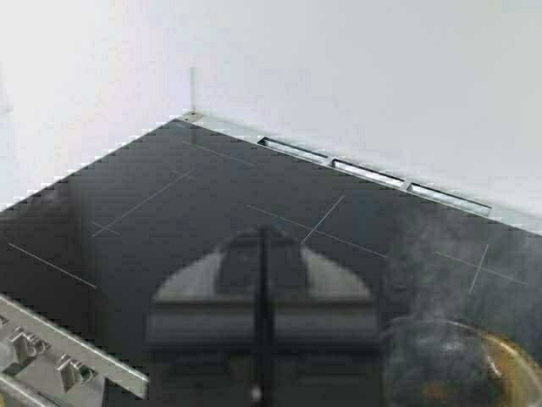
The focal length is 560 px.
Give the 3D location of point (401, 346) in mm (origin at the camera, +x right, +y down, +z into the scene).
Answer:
(145, 140, 634)

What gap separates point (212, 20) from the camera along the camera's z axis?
1.027 meters

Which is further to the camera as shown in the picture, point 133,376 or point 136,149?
point 136,149

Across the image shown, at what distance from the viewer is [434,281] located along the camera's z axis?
753 mm

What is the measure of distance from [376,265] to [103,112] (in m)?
0.790

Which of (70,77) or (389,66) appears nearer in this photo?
(389,66)

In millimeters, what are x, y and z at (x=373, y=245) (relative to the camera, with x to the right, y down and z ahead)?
(146, 35, 810)

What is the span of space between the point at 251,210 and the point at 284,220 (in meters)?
0.053

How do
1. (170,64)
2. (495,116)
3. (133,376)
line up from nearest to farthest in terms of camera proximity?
(133,376)
(495,116)
(170,64)

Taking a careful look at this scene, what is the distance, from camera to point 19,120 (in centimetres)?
131.9

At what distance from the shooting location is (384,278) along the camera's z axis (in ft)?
2.464

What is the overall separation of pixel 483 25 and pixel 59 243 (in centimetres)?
66.2

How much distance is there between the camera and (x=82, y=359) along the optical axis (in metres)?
0.623

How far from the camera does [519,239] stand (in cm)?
84.8

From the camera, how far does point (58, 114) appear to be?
4.445 ft

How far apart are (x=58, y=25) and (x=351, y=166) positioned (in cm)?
71.9

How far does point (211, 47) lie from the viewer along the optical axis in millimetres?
1055

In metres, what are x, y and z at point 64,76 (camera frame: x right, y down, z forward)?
(-0.471, -0.329, 1.289)

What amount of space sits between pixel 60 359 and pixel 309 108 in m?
0.587

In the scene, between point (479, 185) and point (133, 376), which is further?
point (479, 185)

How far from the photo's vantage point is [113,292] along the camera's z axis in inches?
27.29

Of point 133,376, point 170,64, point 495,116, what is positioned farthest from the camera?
point 170,64

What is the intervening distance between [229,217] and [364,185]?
0.246m
